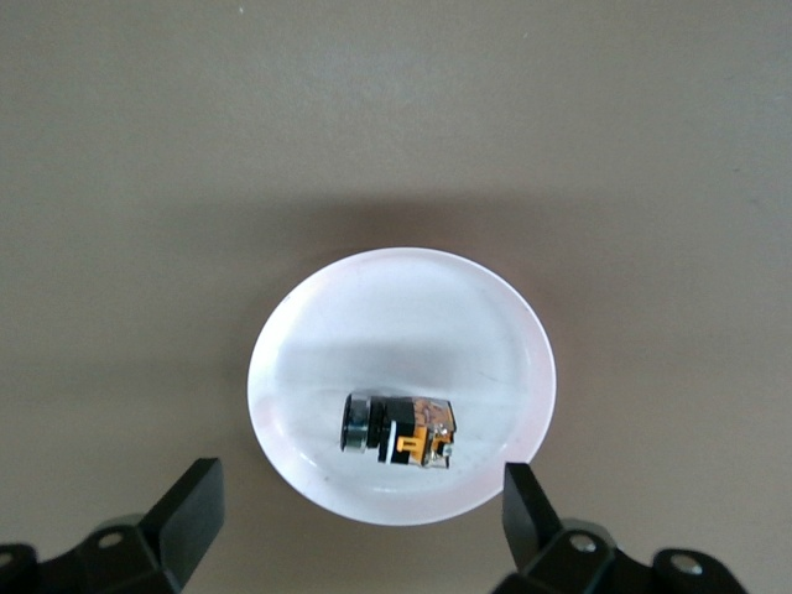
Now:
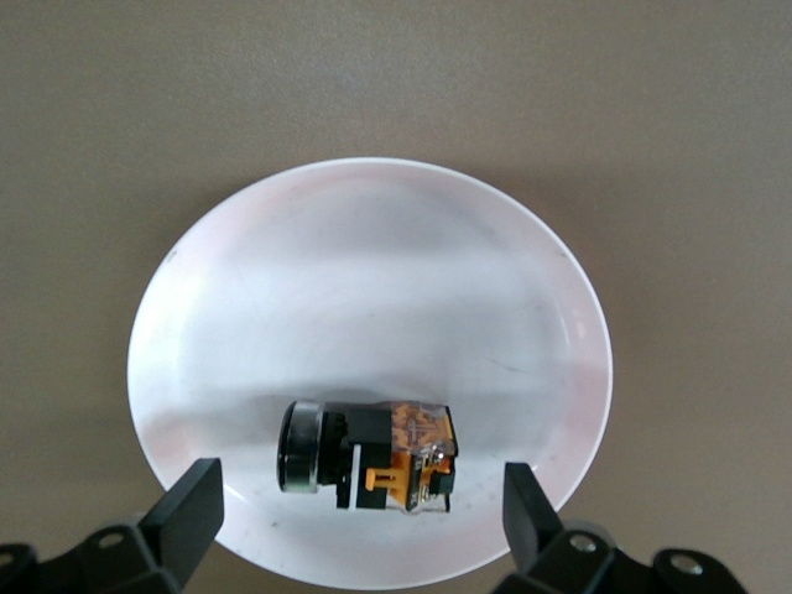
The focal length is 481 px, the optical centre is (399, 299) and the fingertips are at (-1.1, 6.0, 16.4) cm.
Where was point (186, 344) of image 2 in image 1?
[281, 354]
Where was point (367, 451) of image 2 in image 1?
[399, 426]
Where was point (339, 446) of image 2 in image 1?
[382, 422]
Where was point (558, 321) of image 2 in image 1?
[523, 349]
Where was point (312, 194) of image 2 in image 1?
[371, 264]
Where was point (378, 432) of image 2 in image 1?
[406, 416]
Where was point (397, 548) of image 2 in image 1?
[413, 493]
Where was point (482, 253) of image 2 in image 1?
[476, 305]
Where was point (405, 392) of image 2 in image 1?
[421, 390]
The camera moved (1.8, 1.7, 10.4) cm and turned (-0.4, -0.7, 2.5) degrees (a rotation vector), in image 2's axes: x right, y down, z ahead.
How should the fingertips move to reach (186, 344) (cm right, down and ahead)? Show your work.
Same point in image 1: (281, 354)
Lens distortion: small
Without the rotation = (281, 354) rotated by (0.4, 0.7, -2.5) degrees = (290, 355)
Disparity in x = 290 − 186 = 104 px
Pixels from centre = 290 − 399 = -109 px
Depth = (focal length × move right − pixels from centre × move ahead) ÷ disparity = (481 × 1.8 − (-109) × 10.4) ÷ 104 = (865.8 − (-1133.6)) ÷ 104 = 1999.4 ÷ 104 = 19.2 cm
Right of the camera = (x − centre x) × depth ÷ focal length = (186 − 399) × 19.2 ÷ 481 = -8.5 cm
Down from the camera = (y − centre y) × depth ÷ focal length = (344 − 299) × 19.2 ÷ 481 = 1.8 cm
From the fingertips = (right, down, depth) − fingertips = (-8.5, 1.8, 19.2) − (-1.1, 6.0, 16.4) = (-7.4, -4.2, 2.8) cm
Between the fingers? no
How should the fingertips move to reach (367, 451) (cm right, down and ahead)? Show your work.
Same point in image 1: (399, 426)
Lens distortion: small
Without the rotation = (399, 426) rotated by (0.4, 0.7, -2.5) degrees = (410, 422)
Disparity in x = 410 − 367 = 43 px
Pixels from centre = 410 − 399 = 11 px
Depth = (focal length × move right − pixels from centre × move ahead) ÷ disparity = (481 × 1.8 − 11 × 10.4) ÷ 43 = (865.8 − 114.4) ÷ 43 = 751.4 ÷ 43 = 17.5 cm
Right of the camera = (x − centre x) × depth ÷ focal length = (367 − 399) × 17.5 ÷ 481 = -1.2 cm
Down from the camera = (y − centre y) × depth ÷ focal length = (451 − 299) × 17.5 ÷ 481 = 5.5 cm
From the fingertips = (right, down, depth) − fingertips = (-1.2, 5.5, 17.5) − (-1.1, 6.0, 16.4) = (-0.1, -0.5, 1.1) cm
Between the fingers? maybe
